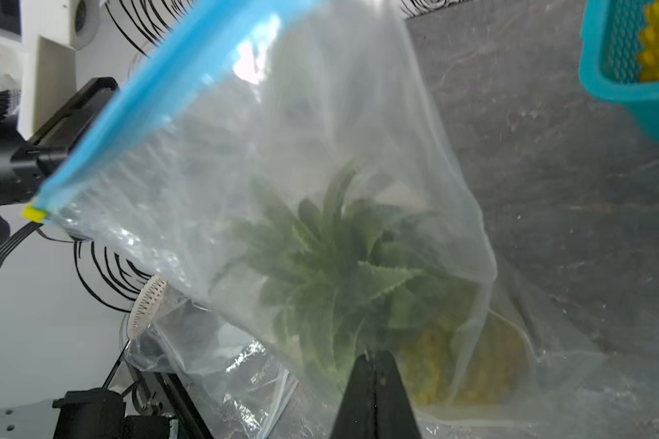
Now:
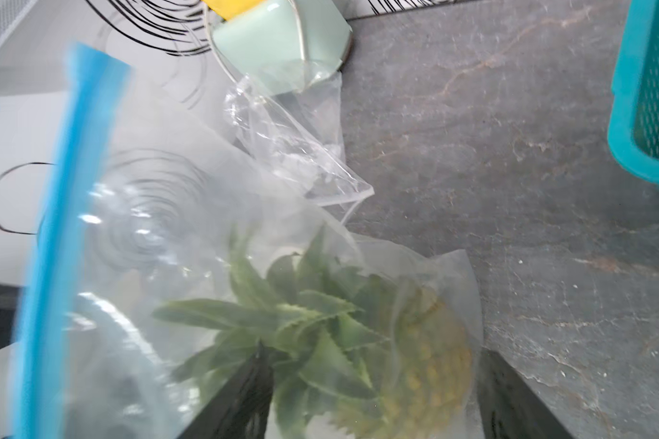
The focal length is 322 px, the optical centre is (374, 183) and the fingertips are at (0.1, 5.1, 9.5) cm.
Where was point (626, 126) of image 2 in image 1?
[595, 58]
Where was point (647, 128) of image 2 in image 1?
[615, 60]
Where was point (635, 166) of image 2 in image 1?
[603, 92]
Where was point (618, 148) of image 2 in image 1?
[589, 81]
